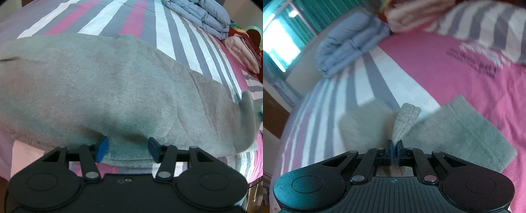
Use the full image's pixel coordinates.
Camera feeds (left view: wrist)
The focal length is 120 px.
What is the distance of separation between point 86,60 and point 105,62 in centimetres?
3.4

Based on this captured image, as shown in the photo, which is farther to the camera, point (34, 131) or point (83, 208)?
point (34, 131)

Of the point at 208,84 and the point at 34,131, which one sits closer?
the point at 34,131

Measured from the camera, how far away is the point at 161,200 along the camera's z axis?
0.142 ft

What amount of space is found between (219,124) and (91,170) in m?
0.267

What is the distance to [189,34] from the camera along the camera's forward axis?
40.7 cm

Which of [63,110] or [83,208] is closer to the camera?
[83,208]

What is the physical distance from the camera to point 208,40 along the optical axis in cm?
47.0

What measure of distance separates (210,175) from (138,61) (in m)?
0.220

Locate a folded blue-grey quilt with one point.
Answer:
[200,14]

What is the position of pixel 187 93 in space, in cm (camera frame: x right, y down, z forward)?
(11.9, -4.0, 23.0)

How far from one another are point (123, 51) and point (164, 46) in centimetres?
14.6

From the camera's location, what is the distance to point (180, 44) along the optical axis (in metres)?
0.332

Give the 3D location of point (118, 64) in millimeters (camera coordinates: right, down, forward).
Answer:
(-20, -86, 205)

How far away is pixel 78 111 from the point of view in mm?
154

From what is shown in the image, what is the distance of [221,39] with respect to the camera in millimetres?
578

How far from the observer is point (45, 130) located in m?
0.135

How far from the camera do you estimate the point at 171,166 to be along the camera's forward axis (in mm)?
69
